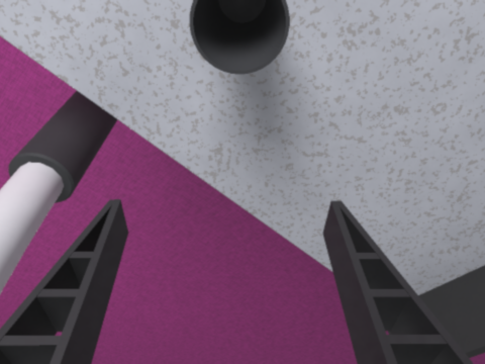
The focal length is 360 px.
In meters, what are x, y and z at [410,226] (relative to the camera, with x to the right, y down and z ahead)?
(0.265, 0.069, 0.567)

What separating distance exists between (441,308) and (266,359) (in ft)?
7.283

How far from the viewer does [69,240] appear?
1.843 metres

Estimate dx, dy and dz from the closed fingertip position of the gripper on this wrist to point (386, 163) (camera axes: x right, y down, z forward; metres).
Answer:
(0.203, -0.037, 0.380)

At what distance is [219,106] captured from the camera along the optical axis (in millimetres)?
447

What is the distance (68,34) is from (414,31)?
15.02 inches

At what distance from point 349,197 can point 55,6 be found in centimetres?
44.5

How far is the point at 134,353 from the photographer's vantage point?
2.569 meters

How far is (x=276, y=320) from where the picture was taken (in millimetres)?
2259

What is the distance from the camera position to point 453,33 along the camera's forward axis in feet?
1.277

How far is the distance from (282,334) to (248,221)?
41.26 inches

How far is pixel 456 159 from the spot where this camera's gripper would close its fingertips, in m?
0.479

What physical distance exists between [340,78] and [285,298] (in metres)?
1.885

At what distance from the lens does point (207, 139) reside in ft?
1.565

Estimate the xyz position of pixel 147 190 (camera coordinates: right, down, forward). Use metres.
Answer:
(-0.434, 0.039, 1.627)

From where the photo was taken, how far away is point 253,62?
1.020ft

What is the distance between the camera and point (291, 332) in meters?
2.343

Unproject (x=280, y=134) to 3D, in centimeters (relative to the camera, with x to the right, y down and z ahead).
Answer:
(5.0, -6.2, 47.0)

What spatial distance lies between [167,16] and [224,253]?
1598mm

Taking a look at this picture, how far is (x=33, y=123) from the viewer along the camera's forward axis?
1424 millimetres
